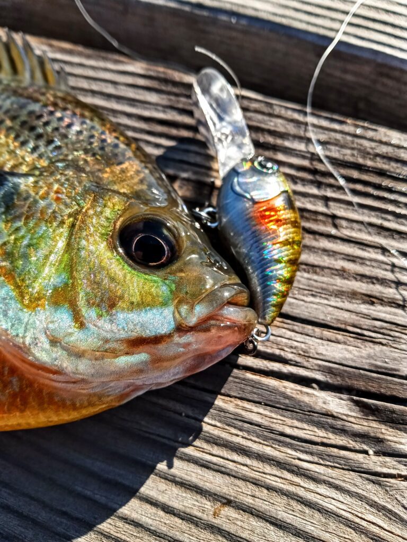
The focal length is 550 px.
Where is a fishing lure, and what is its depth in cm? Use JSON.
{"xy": [249, 202], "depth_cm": 11.2}
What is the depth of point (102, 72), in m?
0.155
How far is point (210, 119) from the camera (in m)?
0.132
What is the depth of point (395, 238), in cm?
13.0
